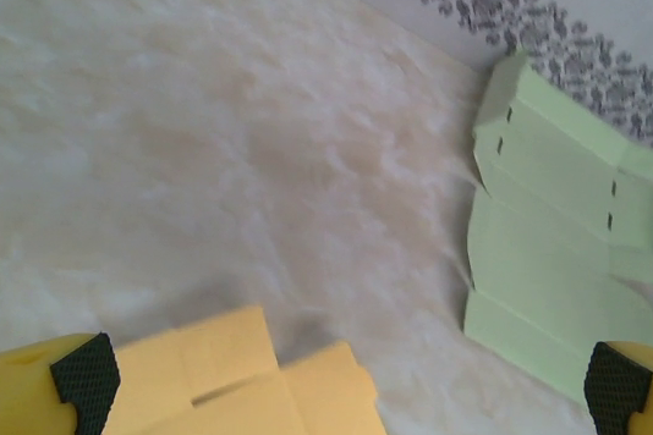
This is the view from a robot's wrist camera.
In the tool frame, the orange blank at (257, 402) is offset from the fingertips by 2 in left, 5 in down and 4 in forward.
From the hand's current position, the green blank at (564, 255) is to the right.
The forward distance from the fingertips along the gripper's pointing direction to the green blank at (564, 255) is 12 in.
